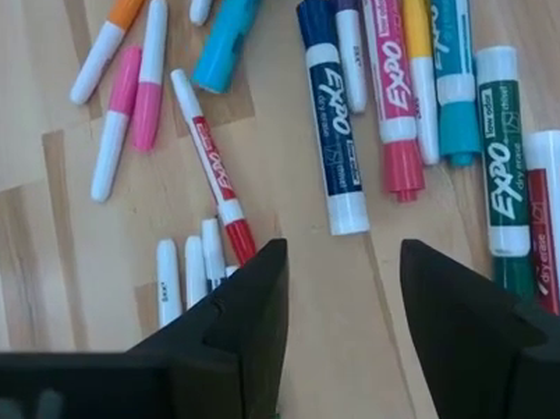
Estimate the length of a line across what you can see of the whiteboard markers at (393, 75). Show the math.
True span ≈ 1.6 cm
Opposite edges: (374, 78), (408, 74)
Apparent span = √((408 - 374)² + (78 - 74)²) = 34 px
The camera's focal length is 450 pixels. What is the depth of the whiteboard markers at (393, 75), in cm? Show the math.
Distance = focal length × true span / apparent span = 450 × 1.6 / 34 = 21.2 cm
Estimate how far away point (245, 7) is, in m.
0.234
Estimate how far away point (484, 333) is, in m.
0.066
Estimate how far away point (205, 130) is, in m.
0.240
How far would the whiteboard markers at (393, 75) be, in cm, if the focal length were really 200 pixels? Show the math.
Distance = focal length × true span / apparent span = 200 × 1.6 / 34 = 9.4 cm
